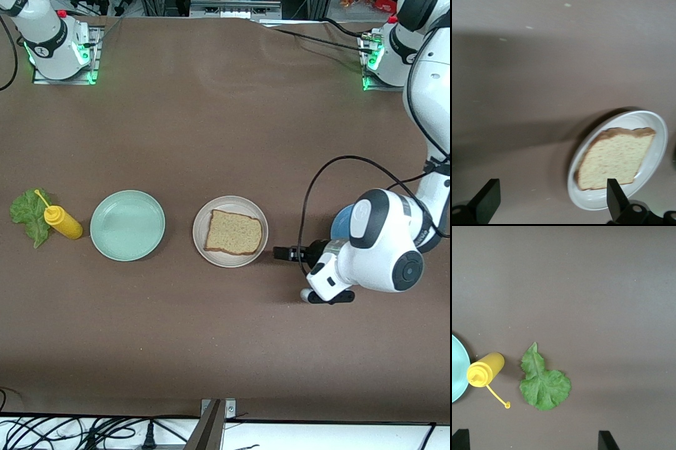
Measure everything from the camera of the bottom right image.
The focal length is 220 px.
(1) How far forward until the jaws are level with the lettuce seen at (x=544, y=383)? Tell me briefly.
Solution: The approach-axis offset between the TCP and the lettuce seen at (x=544, y=383) is 0.370 m.
